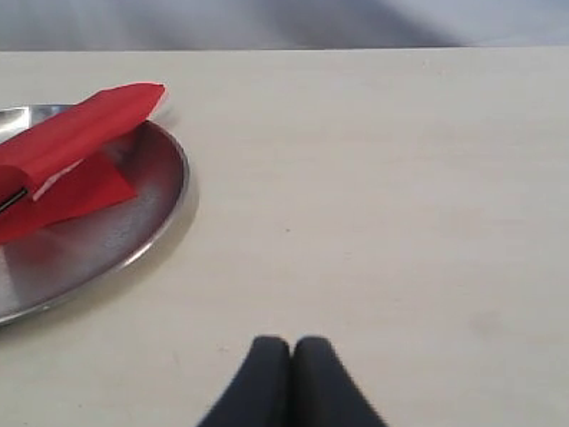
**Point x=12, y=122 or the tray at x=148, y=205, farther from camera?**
point x=12, y=122

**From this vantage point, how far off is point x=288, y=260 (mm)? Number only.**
429

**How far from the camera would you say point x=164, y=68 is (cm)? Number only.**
68.6

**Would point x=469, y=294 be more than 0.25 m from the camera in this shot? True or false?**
True.

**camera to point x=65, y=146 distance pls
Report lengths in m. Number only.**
0.481

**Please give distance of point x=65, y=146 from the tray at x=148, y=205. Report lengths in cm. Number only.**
7.0

